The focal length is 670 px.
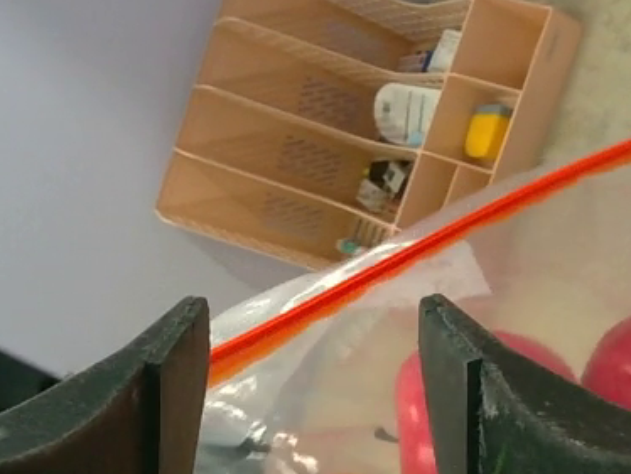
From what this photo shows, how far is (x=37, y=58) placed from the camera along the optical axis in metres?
0.78

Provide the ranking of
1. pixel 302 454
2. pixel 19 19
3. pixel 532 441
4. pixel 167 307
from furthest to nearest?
1. pixel 167 307
2. pixel 19 19
3. pixel 302 454
4. pixel 532 441

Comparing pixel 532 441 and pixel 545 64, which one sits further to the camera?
pixel 545 64

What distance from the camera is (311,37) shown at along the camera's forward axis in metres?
0.85

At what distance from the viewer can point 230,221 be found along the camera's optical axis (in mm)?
865

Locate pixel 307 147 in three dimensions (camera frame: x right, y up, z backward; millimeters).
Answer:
(-10, 119, -885)

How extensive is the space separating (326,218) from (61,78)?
380 mm

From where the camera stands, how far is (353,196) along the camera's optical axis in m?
0.92

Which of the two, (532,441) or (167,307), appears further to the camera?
(167,307)

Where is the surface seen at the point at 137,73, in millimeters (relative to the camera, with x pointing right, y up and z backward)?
(-223, 205, -829)

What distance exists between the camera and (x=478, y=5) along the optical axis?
0.64m

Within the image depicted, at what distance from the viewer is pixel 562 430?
0.07 metres

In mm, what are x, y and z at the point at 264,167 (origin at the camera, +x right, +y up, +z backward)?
(-67, 90, -869)

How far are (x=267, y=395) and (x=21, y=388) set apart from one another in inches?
3.53

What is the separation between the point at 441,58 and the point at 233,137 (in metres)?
0.27

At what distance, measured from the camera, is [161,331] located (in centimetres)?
11.8

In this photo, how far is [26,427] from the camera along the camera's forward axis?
0.08 meters

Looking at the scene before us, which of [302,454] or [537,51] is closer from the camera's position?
[302,454]

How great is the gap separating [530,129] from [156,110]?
1.526 feet

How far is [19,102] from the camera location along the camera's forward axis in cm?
78.3

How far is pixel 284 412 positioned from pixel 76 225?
66.5cm

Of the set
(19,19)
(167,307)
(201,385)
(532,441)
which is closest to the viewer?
(532,441)

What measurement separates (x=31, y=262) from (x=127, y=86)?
24.6cm
